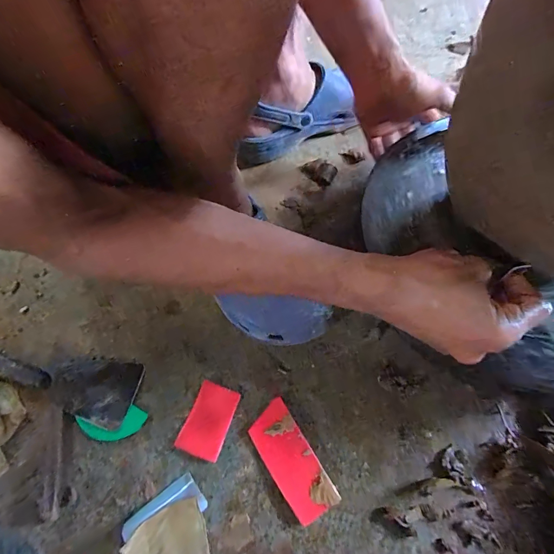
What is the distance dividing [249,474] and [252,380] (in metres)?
0.09

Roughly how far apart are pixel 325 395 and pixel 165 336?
20.1cm

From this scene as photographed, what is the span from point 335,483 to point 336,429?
0.168 ft

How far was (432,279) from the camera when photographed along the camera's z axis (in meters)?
0.26

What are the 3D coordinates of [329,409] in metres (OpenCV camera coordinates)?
(0.057, 0.145, 0.395)

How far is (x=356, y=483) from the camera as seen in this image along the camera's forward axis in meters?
0.36

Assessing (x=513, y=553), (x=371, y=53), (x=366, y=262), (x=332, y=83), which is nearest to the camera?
(x=366, y=262)

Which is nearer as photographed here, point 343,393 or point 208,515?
point 208,515

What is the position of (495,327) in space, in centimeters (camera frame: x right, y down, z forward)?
(15.4, 3.6, 25.5)

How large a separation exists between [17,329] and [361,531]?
0.45 meters

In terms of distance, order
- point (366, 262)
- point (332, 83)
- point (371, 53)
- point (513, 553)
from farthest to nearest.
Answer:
1. point (332, 83)
2. point (371, 53)
3. point (513, 553)
4. point (366, 262)

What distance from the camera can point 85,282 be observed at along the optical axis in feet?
1.53

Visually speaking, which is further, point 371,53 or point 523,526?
point 371,53

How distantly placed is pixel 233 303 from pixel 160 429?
15.5cm

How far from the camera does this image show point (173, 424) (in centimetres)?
39.0

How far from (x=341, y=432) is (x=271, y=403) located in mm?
80

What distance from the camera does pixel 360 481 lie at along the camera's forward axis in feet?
1.18

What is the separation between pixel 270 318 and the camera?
0.39 meters

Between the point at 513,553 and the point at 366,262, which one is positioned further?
the point at 513,553

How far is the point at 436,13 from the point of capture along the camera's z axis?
0.71m

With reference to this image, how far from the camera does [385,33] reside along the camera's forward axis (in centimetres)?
37.5

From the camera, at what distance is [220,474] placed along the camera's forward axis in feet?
1.20

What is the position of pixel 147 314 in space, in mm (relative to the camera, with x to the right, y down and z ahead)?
(-160, 47, 447)
